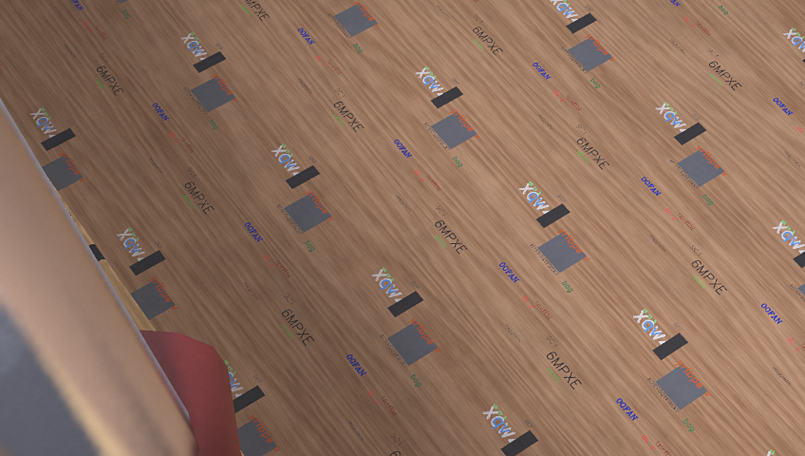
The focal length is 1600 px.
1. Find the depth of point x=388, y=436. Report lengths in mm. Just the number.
1549
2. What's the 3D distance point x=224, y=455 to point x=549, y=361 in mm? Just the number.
924
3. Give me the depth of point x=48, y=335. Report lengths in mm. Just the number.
538
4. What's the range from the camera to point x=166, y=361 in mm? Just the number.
706
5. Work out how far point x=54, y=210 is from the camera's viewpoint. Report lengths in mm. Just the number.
525
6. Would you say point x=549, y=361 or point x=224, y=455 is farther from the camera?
point x=549, y=361
